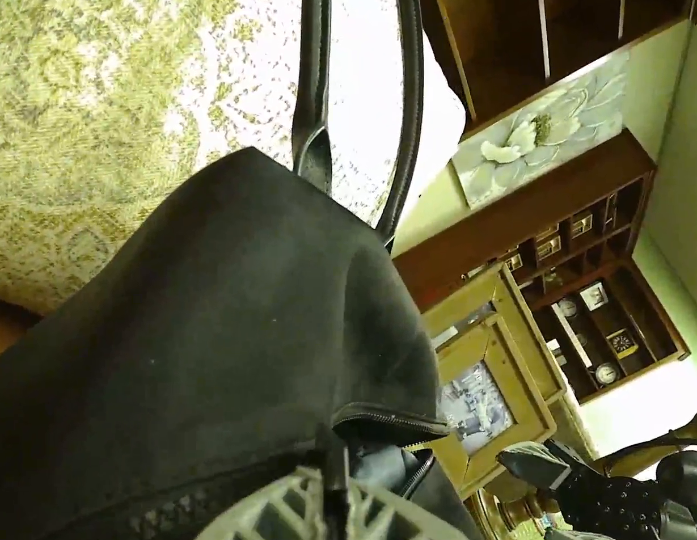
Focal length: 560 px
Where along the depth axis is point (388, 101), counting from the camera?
Roughly 0.405m
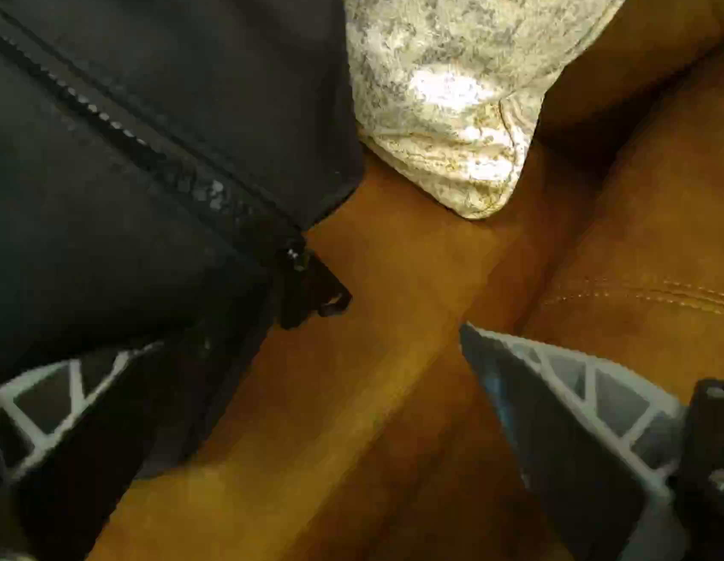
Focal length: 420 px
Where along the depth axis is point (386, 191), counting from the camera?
Roughly 0.303m
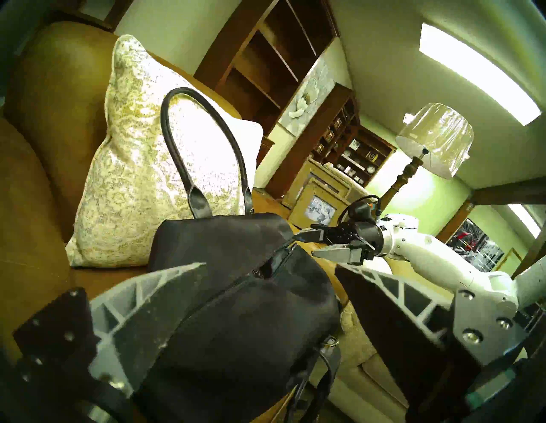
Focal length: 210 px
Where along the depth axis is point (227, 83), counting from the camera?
Roughly 1.683m
